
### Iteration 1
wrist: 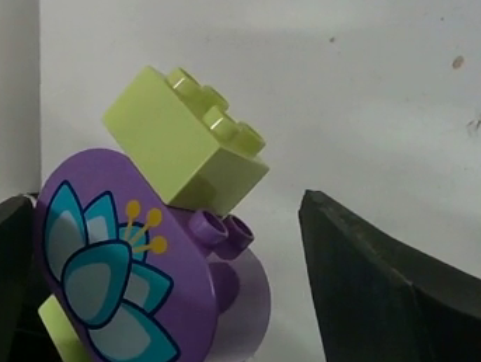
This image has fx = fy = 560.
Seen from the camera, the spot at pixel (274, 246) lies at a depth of 34.6 centimeters.

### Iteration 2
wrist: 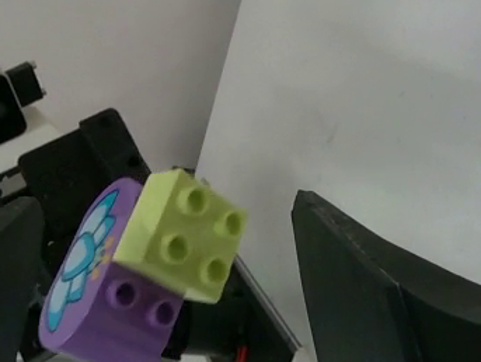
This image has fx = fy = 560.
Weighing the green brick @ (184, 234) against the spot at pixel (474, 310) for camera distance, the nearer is the spot at pixel (474, 310).
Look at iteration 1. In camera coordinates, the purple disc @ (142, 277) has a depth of 12.8 centimeters.
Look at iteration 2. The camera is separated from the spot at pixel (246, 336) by 52.9 centimeters.
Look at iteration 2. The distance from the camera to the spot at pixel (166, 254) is 17.2 centimeters.
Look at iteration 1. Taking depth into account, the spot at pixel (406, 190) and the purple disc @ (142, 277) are 17.2 centimeters apart.
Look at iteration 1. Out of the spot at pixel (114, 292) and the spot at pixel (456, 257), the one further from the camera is the spot at pixel (456, 257).
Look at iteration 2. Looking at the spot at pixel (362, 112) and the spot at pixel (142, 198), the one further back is the spot at pixel (362, 112).
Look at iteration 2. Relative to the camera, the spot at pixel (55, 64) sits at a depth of 69.2 centimeters.
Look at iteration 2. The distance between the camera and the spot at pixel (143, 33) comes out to 72.0 centimeters.
